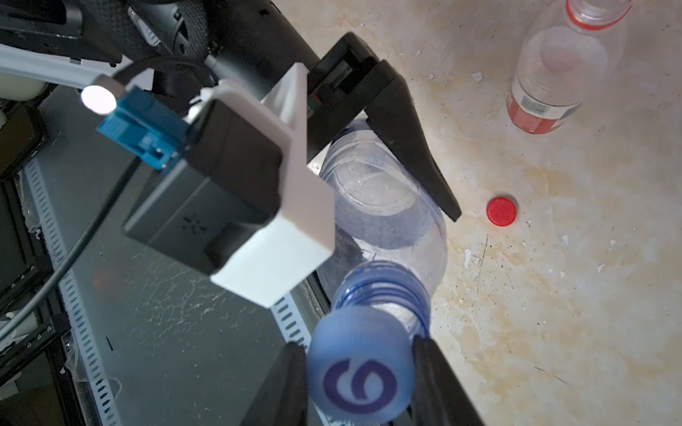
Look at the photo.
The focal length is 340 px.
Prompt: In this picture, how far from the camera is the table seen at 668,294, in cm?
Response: 33.0 cm

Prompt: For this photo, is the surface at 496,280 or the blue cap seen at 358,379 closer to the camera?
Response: The blue cap seen at 358,379

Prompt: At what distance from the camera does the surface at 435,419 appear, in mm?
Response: 76 mm

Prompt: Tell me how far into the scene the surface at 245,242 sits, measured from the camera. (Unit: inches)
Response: 3.5 in

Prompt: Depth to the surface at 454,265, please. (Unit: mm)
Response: 405 mm

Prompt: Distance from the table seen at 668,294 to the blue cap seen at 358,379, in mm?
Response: 404 mm

